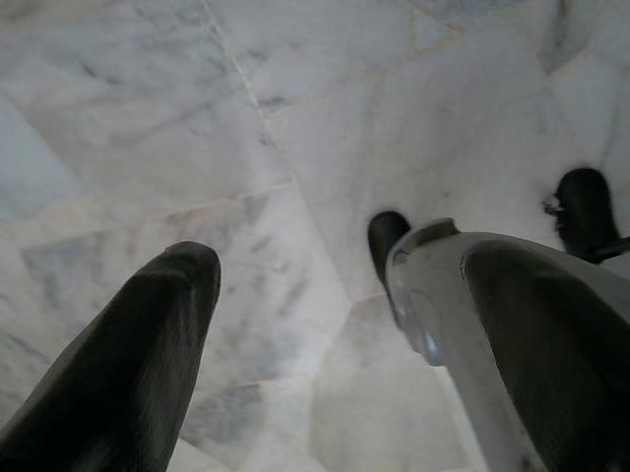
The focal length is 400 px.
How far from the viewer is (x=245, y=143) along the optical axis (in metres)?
0.606

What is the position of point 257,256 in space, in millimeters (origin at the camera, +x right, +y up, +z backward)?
(-97, -32, -640)

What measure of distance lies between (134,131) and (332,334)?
0.450 meters

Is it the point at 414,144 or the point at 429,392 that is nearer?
the point at 414,144

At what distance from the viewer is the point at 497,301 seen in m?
0.087

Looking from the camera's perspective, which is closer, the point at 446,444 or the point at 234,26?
the point at 234,26

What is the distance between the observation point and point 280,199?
0.619 m

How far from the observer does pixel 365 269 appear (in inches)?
24.79

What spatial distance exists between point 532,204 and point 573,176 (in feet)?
0.216

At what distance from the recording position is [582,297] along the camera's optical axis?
0.071m

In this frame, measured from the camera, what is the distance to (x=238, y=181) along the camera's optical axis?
61.9 cm

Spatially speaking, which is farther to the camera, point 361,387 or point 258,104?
point 361,387

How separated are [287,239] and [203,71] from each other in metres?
0.282

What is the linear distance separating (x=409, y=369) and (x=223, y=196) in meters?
0.412

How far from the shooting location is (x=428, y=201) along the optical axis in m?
0.604

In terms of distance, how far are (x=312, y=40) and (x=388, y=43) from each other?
0.108 metres

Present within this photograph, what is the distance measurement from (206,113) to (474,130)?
0.400 meters

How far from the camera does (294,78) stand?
581 millimetres

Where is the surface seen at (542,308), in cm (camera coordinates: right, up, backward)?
(4.0, -1.3, -7.1)

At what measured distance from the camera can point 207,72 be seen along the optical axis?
1.935 ft

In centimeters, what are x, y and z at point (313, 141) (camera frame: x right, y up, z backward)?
(-0.7, 14.3, -59.8)
